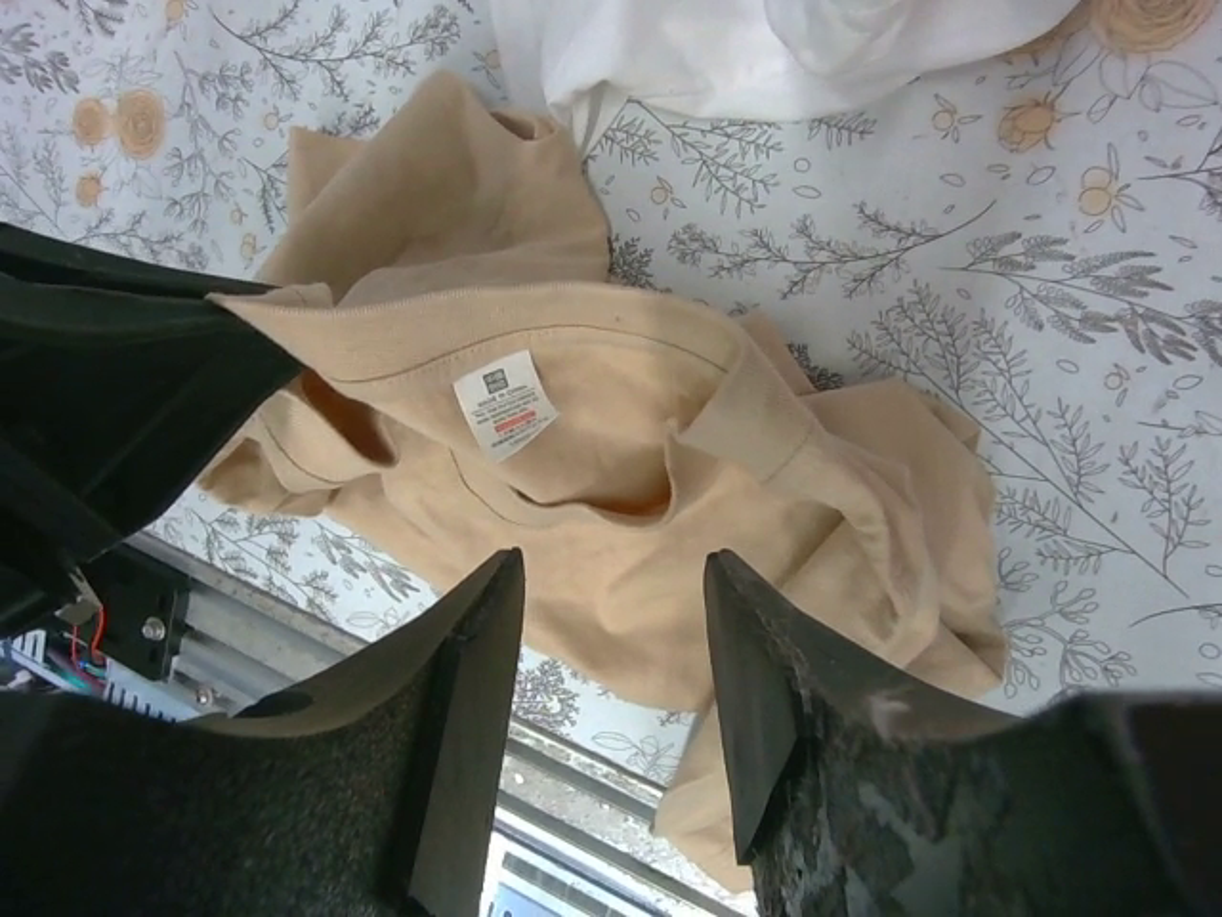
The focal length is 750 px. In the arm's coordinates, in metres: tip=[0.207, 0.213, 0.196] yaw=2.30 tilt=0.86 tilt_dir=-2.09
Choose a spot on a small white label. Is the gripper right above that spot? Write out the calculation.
Small white label: at (503, 400)
Where the gripper would land: (730, 499)
Gap right in the picture: about -0.055 m
Gap up in the picture: about 0.033 m
Picture right, in the arm's axes = (cos(yaw), sin(yaw)) = (cos(2.30), sin(2.30)) = (-0.666, 0.746)
Picture up, in the arm's axes = (-sin(yaw), cos(yaw)) = (-0.746, -0.666)
Move = gap right * picture right + gap up * picture up = -0.055 * (-0.666, 0.746) + 0.033 * (-0.746, -0.666) = (0.012, -0.063) m
Goal = tip + move = (0.207, 0.213) + (0.012, -0.063) = (0.219, 0.150) m
Length of the move = sqrt(0.012^2 + (-0.063)^2) = 0.064 m
Lined up (within 0.02 m)? 0.064 >= 0.02, so no
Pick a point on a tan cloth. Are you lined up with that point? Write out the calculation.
Tan cloth: at (451, 230)
Where the gripper would land: (730, 499)
Gap right in the picture: about -0.144 m
Gap up in the picture: about 0.114 m
Picture right, in the arm's axes = (cos(yaw), sin(yaw)) = (cos(2.30), sin(2.30)) = (-0.666, 0.746)
Picture up, in the arm's axes = (-sin(yaw), cos(yaw)) = (-0.746, -0.666)
Move = gap right * picture right + gap up * picture up = -0.144 * (-0.666, 0.746) + 0.114 * (-0.746, -0.666) = (0.011, -0.183) m
Goal = tip + move = (0.207, 0.213) + (0.011, -0.183) = (0.218, 0.030) m
Length of the move = sqrt(0.011^2 + (-0.183)^2) = 0.183 m
Lined up (within 0.02 m)? 0.183 >= 0.02, so no
